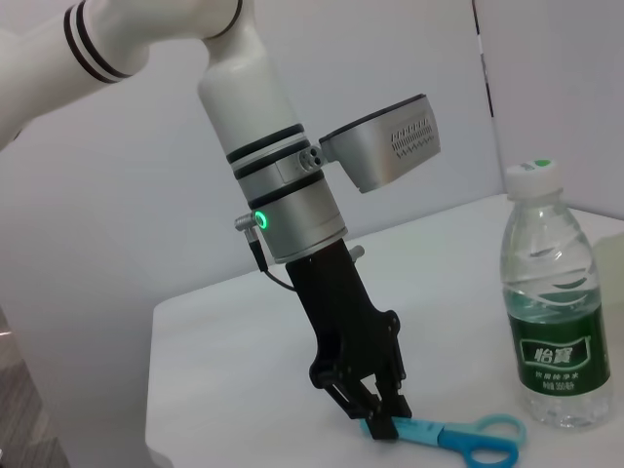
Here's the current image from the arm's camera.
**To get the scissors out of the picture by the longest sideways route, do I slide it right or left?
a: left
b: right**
a

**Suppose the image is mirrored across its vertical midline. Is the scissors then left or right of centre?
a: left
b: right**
a

